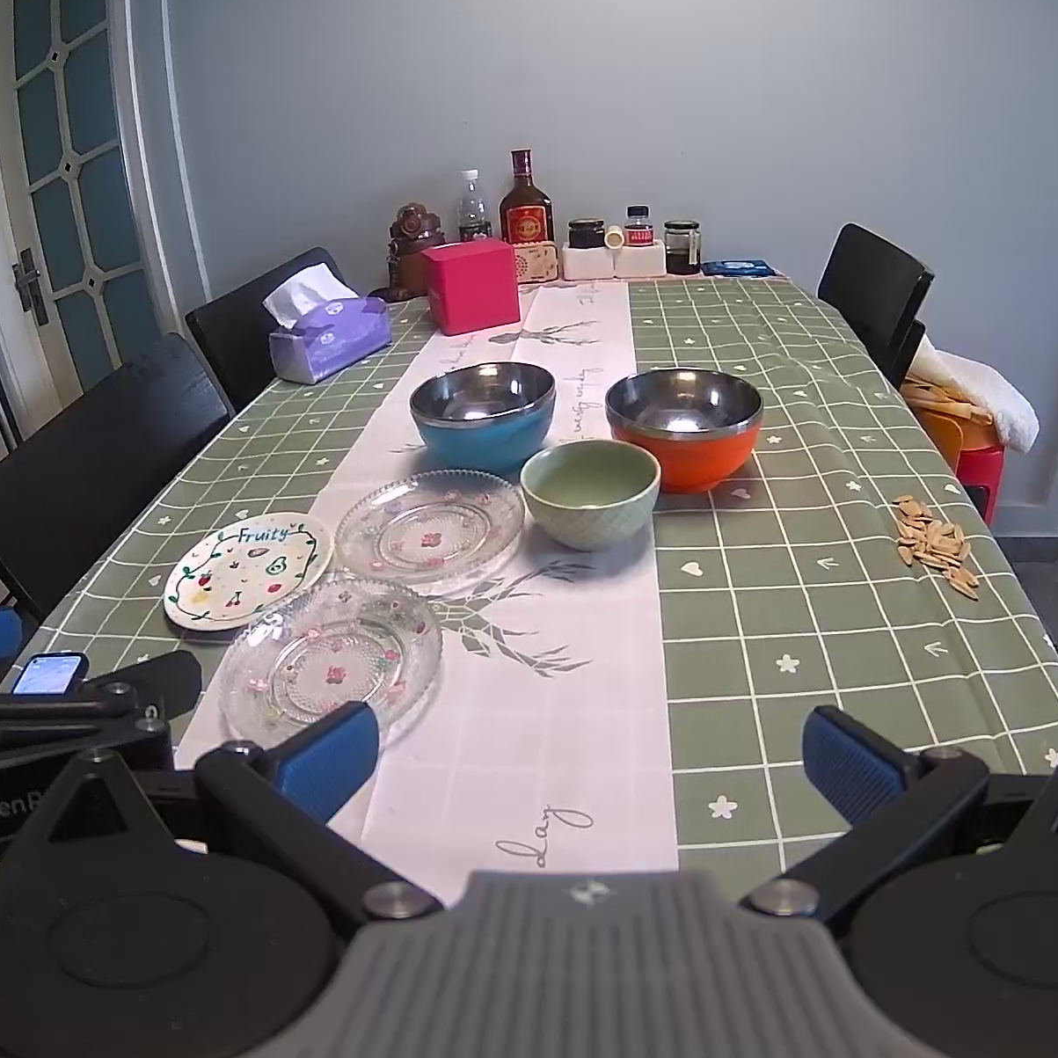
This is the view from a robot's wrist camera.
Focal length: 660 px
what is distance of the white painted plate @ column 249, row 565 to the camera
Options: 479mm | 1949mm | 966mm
479mm
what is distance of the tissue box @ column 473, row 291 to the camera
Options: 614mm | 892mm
892mm
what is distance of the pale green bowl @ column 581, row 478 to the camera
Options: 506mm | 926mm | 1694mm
506mm
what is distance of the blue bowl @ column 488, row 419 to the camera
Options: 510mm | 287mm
510mm
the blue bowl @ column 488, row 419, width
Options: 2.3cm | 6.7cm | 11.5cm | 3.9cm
11.5cm
